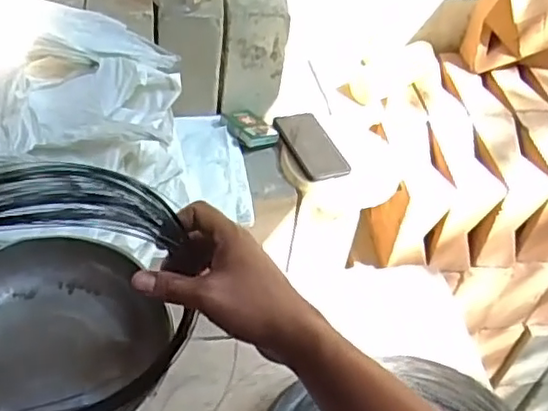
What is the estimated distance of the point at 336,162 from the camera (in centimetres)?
104.1

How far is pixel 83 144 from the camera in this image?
846 millimetres

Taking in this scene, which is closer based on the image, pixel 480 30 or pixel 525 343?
pixel 480 30

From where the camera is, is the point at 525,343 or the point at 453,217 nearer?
the point at 453,217

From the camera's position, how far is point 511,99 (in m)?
1.290

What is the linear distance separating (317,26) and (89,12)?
1.643 ft

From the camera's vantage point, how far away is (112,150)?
2.786 ft

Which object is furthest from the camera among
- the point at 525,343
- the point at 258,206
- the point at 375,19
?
the point at 525,343

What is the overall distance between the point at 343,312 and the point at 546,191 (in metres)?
0.396

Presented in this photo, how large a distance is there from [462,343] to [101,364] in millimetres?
602

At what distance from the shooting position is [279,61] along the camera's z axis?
1.056 metres

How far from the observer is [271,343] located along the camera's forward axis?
45.1 centimetres

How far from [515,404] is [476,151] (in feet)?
2.504

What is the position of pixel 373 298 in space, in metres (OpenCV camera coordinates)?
(0.167, 0.158, 1.095)

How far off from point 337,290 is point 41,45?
624 mm

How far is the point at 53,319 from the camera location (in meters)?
0.669

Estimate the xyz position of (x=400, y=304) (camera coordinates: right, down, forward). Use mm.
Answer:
(208, 165, 1075)

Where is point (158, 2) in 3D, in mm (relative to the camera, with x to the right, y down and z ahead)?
(-183, -320, 982)

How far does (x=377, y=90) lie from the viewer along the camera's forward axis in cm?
122.0

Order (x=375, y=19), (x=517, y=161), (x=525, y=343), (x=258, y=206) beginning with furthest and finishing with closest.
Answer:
(x=525, y=343) → (x=375, y=19) → (x=517, y=161) → (x=258, y=206)

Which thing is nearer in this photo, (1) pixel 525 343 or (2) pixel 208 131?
(2) pixel 208 131

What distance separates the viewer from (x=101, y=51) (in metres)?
0.913

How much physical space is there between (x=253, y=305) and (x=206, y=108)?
70.0 centimetres
